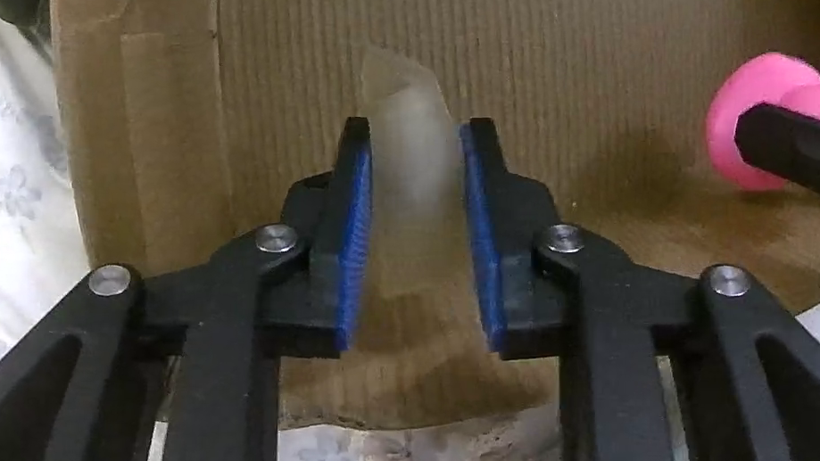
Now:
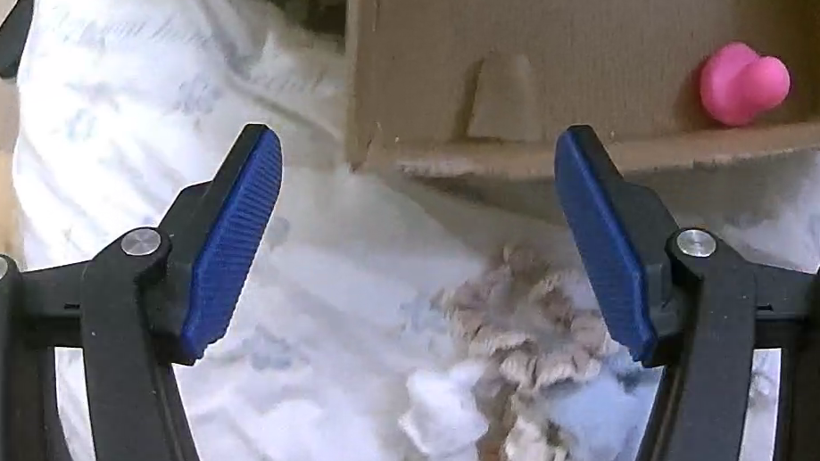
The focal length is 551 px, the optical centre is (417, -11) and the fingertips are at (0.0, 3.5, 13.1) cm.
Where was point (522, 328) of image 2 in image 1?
out of view
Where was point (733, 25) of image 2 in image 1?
[739, 44]
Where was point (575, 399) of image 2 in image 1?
out of view
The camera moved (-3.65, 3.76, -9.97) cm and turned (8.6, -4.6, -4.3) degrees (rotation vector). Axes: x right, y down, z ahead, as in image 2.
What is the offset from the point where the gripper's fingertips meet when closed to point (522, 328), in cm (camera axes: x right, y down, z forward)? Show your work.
Match in image 1: out of view, so can't triangulate
Estimated depth: about 20.0 cm
Right of the camera: about 4.5 cm
Down from the camera: about 14.5 cm
Offset = (right, down, depth) - fingertips = (4.5, 14.5, 20.0) - (0.0, 3.5, 13.1) = (4.5, 11.0, 6.9) cm
Between the fingers? no
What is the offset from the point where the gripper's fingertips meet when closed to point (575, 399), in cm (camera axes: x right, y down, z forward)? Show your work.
Match in image 1: out of view, so can't triangulate
Estimated depth: about 16.2 cm
Right of the camera: about 6.1 cm
Down from the camera: about 15.8 cm
Offset = (right, down, depth) - fingertips = (6.1, 15.8, 16.2) - (0.0, 3.5, 13.1) = (6.1, 12.3, 3.1) cm
Between the fingers? no
